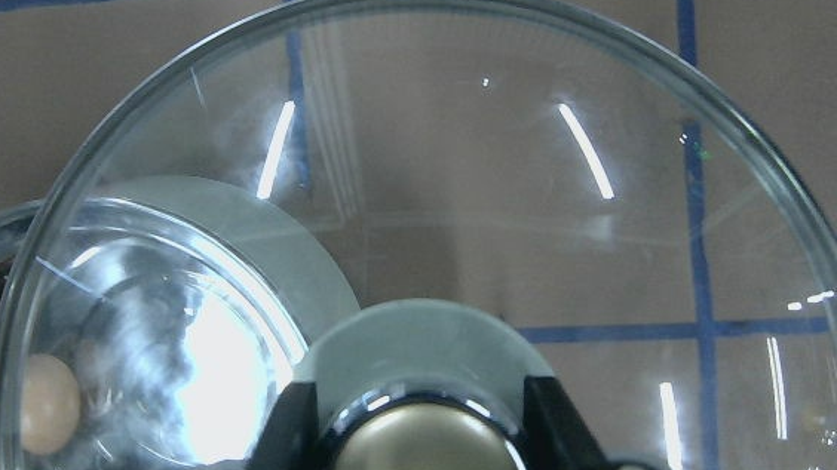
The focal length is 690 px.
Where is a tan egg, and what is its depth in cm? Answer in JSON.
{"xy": [51, 386], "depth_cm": 22.1}
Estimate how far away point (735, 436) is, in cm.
41.5
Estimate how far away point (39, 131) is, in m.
0.471
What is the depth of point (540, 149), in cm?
42.8
